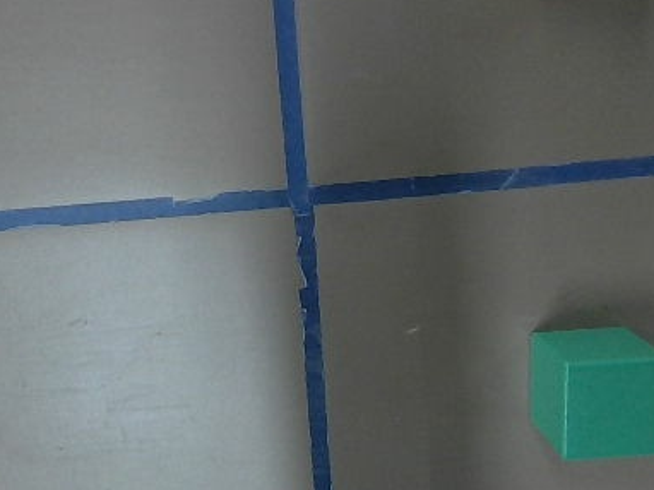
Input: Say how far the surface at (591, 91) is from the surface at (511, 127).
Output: approx. 41 mm
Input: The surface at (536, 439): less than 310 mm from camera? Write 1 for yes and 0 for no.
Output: 0
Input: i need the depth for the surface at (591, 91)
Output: approx. 396 mm
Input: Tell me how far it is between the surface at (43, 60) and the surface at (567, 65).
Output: approx. 248 mm
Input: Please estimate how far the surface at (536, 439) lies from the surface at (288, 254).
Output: approx. 167 mm
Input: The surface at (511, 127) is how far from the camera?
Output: approx. 396 mm
